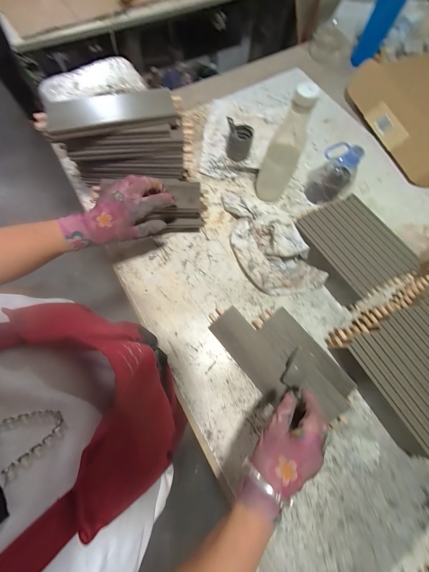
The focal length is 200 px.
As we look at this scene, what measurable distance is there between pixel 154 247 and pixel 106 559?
448 millimetres

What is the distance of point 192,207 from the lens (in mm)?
412

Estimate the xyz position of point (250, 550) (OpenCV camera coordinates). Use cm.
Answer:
(3.8, 28.0, 21.5)

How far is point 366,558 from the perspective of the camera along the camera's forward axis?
330 mm

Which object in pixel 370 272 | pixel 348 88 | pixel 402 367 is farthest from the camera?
pixel 348 88

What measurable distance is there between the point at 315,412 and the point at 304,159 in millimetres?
617

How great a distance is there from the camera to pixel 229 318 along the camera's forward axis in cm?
41.1

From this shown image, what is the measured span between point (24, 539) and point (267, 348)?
0.352 m

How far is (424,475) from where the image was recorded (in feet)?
1.208

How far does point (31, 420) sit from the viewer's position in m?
0.149

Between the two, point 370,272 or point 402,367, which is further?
point 370,272

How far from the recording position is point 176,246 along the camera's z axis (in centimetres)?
48.4

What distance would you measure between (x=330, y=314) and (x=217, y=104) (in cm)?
68.3

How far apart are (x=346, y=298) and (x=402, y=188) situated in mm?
369

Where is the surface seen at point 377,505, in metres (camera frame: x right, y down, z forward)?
(0.282, 0.380, 0.351)

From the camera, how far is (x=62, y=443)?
0.509 ft

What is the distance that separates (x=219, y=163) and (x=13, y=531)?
2.197 feet

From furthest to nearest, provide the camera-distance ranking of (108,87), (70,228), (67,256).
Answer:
1. (67,256)
2. (108,87)
3. (70,228)

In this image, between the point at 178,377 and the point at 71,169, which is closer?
the point at 178,377

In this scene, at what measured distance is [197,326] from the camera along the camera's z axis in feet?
1.392

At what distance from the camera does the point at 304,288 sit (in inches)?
17.94

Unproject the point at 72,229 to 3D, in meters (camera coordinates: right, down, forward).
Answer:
(-0.221, -0.088, 0.316)

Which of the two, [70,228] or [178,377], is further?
[178,377]
